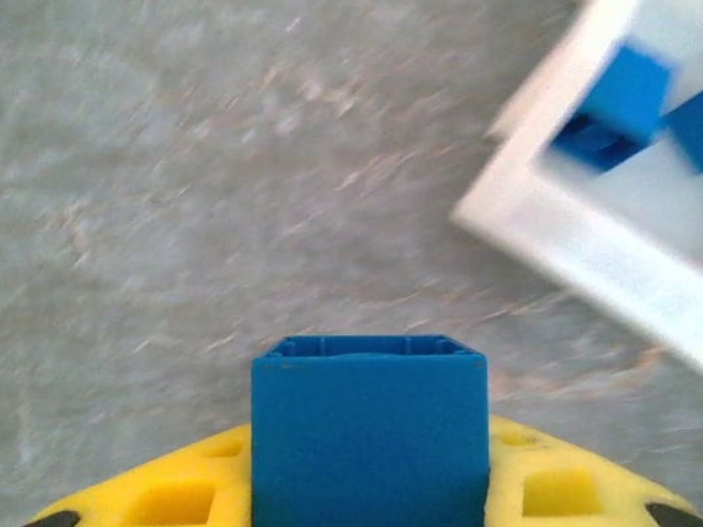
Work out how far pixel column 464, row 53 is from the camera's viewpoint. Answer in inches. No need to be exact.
9 inches
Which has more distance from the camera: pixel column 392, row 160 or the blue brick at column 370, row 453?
pixel column 392, row 160
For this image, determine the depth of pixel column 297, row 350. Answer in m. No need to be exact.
0.09 metres
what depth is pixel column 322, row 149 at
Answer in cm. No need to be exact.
21 centimetres
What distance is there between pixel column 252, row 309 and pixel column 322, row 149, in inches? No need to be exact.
3 inches
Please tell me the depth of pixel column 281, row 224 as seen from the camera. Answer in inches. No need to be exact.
8 inches
